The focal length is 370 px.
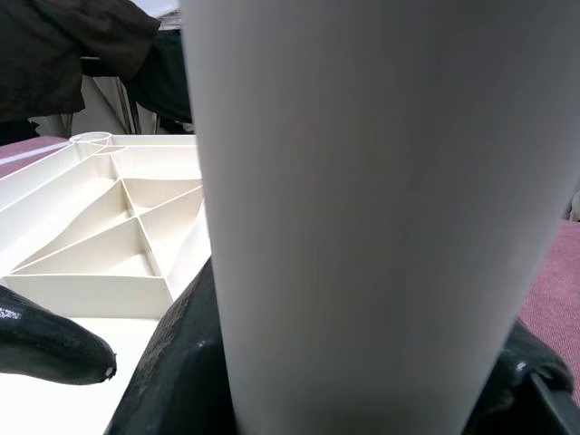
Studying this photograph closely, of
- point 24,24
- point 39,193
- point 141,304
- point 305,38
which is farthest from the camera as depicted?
point 24,24

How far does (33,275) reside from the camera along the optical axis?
228 millimetres

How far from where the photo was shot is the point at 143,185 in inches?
14.21

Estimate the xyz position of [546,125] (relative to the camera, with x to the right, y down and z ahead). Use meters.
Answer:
(0.028, -0.009, 0.039)

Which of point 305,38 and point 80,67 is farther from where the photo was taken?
point 80,67

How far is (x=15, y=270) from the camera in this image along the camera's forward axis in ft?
0.742

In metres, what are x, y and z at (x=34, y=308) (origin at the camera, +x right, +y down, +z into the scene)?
(-0.068, 0.026, 0.097)

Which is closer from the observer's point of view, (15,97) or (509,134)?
(509,134)

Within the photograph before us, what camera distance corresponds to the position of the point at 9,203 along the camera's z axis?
0.345 metres

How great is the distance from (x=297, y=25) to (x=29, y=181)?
440mm

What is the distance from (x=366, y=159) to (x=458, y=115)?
0.010 meters

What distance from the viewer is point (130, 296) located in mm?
231

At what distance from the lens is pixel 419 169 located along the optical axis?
0.132ft

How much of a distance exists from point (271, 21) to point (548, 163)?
35 mm

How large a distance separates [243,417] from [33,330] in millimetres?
67

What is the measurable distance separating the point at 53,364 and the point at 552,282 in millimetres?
313

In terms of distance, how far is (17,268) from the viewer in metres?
0.229

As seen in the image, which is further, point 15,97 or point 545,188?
point 15,97

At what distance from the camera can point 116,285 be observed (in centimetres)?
22.9

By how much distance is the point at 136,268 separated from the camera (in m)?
0.273

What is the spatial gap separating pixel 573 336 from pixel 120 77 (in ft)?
3.010

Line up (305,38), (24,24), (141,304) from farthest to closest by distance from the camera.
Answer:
(24,24)
(141,304)
(305,38)

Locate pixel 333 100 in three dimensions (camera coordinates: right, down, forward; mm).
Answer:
(5, -12, 39)
